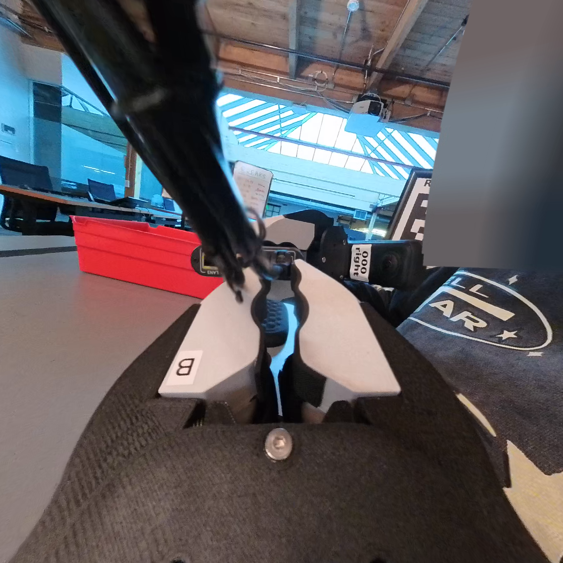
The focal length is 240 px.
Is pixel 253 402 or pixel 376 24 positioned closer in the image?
pixel 253 402

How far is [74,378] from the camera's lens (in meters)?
0.196

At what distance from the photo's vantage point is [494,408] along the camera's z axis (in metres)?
0.116

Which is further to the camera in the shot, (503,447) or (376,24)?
(376,24)

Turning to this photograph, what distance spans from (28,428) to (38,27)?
21.204 feet

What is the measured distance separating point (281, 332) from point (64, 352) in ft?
0.761

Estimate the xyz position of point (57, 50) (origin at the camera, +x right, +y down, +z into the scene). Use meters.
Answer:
(-3.605, -3.719, 3.804)

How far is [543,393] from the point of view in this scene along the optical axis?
0.355ft

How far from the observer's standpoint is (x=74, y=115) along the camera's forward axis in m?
4.288

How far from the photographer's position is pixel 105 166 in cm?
494.9

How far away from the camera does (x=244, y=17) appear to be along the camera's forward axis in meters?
3.135

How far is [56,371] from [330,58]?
4.403m

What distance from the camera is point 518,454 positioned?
97 mm

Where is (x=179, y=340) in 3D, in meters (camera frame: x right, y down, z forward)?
(-0.034, 0.020, 0.079)

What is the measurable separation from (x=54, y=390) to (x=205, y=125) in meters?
0.236

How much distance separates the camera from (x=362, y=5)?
2.628 meters

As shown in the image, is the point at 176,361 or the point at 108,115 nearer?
the point at 176,361
